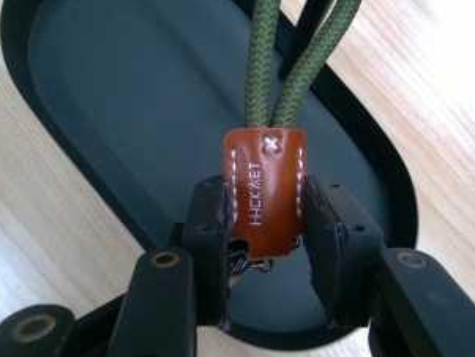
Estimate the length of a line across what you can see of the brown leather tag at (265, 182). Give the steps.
Real span ~ 3.6 cm
Edges: (265, 128), (265, 258)
Span in the image = 258 - 128 = 130 px
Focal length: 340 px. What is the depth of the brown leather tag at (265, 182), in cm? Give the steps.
Distance from the camera = focal length * real span / span in the image = 340 * 3.6 / 130 = 9.4 cm
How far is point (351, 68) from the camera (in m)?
0.243
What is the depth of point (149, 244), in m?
0.219
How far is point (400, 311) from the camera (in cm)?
6.1
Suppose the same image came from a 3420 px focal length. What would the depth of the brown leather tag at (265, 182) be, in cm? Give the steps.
Distance from the camera = focal length * real span / span in the image = 3420 * 3.6 / 130 = 94.7 cm
